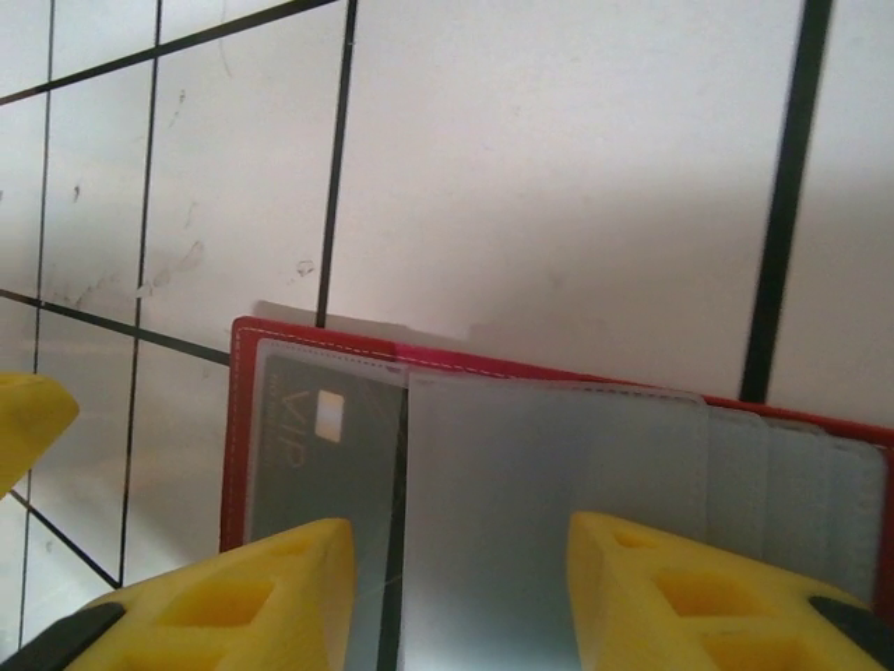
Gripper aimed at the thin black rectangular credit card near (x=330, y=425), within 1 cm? no
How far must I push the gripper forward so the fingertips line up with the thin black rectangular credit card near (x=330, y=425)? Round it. 4 cm
